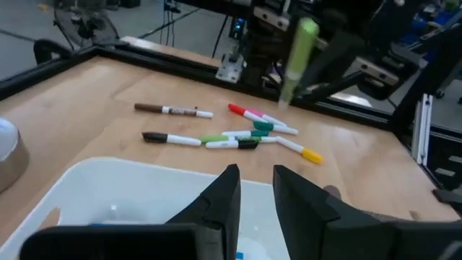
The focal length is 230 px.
Q: Based on the wrist camera image, which vertical direction must the end effector shift to point directly at the white tray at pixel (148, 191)? Answer: down
Compute the displacement from the fingertips to the slim green plastic marker at pixel (305, 28) in the end-effector frame. Give it in inches. Number only. Positive means right and down and forward. Answer: 1.5, -2.6, 2.8
State whether the brown marker at pixel (154, 108) appears left or right of the gripper. Answer: left
How far must the arm move sideways so the gripper is aligned with the white tray, in inches? Number only. Count right as positive. Answer: -3.5
Estimate how far from the lens the brown marker at pixel (154, 108) is. Give it in inches. Number only. Answer: 15.9
